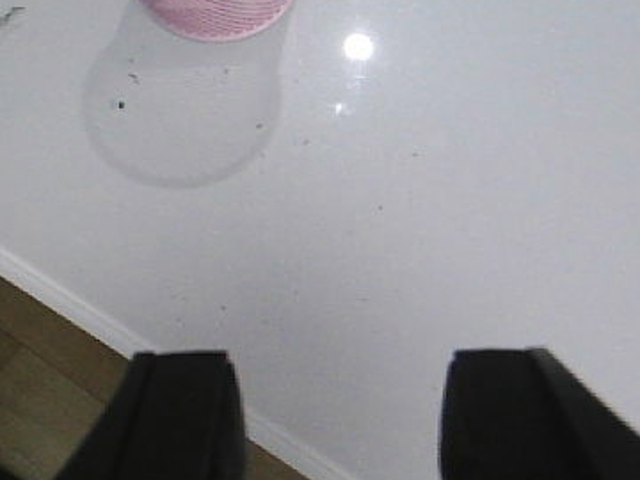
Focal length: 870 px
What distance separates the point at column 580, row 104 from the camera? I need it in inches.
17 inches
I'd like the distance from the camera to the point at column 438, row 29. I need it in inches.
17 inches
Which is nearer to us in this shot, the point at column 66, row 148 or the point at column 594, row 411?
The point at column 594, row 411
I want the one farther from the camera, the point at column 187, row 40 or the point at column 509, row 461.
The point at column 187, row 40
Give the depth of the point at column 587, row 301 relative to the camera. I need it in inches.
15 inches
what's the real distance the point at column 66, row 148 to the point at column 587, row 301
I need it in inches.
10 inches
